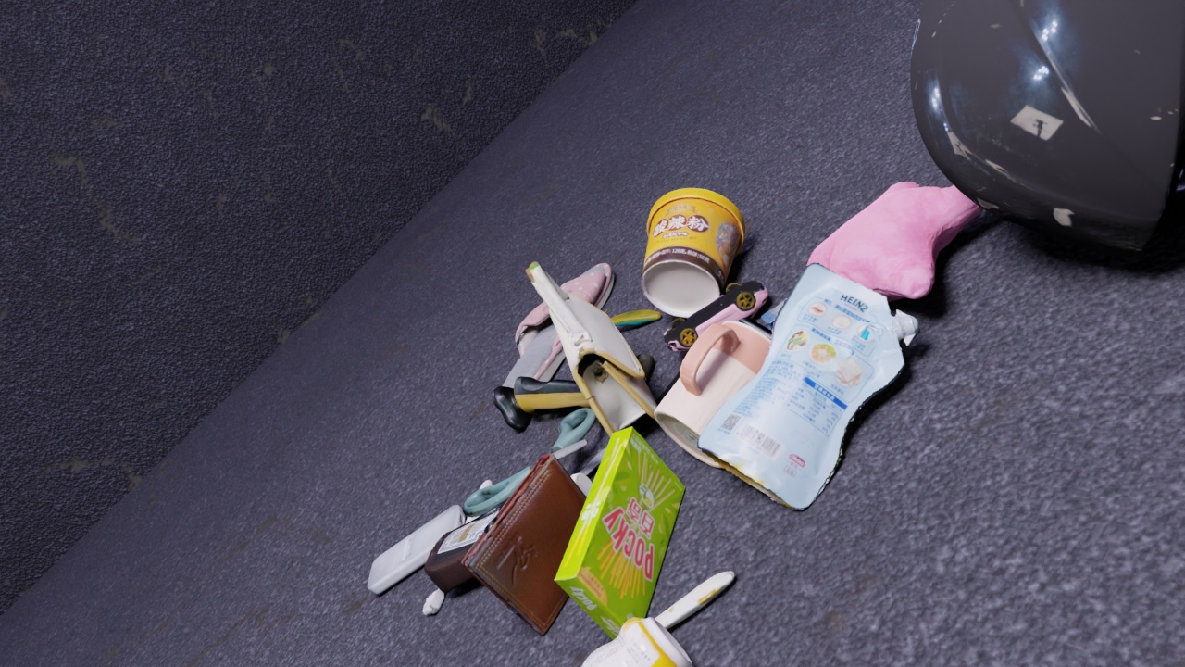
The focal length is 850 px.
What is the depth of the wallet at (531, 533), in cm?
74.8
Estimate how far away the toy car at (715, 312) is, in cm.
91.4
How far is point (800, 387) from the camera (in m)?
0.666
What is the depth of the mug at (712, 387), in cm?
74.5
